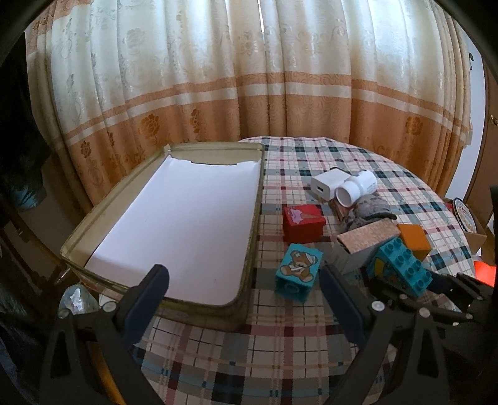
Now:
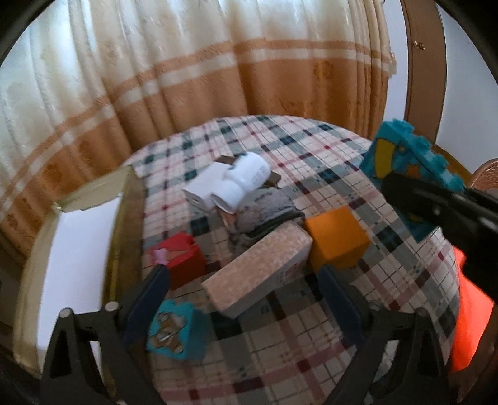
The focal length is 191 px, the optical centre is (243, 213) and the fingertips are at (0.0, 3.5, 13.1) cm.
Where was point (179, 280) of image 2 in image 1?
[297, 239]
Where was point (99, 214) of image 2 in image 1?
[215, 171]
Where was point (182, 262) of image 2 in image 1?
[314, 223]
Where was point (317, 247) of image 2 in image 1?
[403, 239]
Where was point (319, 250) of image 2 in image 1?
[403, 241]
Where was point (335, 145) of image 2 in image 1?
[414, 190]
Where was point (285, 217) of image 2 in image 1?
[387, 215]
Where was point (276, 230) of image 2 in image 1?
[381, 220]
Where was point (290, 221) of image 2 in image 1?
[389, 219]
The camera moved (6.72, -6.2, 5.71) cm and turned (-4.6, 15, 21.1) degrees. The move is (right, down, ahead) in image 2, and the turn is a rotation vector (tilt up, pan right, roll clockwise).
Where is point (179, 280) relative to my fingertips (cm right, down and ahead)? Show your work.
Match in image 1: (297, 239)
Lens distortion: too large to triangulate
Depth by eye ≈ 15.1 cm
Right of the camera ≈ -5.6 cm
Down from the camera ≈ 5.8 cm
Offset = (right, down, depth) - fingertips = (-5.6, 5.8, 15.1) - (0.0, 3.5, 13.1) = (-5.6, 2.3, 2.0) cm
Would the fingertips close on that exact spot? no
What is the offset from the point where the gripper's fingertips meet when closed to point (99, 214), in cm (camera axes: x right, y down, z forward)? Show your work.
Match in image 1: (215, 171)
Lens distortion: too large to triangulate
Depth by eye ≈ 24.0 cm
Right of the camera ≈ -23.0 cm
Down from the camera ≈ 0.2 cm
Offset = (right, down, depth) - fingertips = (-23.0, 0.2, 24.0) - (0.0, 3.5, 13.1) = (-23.0, -3.3, 10.9) cm
Would the fingertips close on that exact spot? no
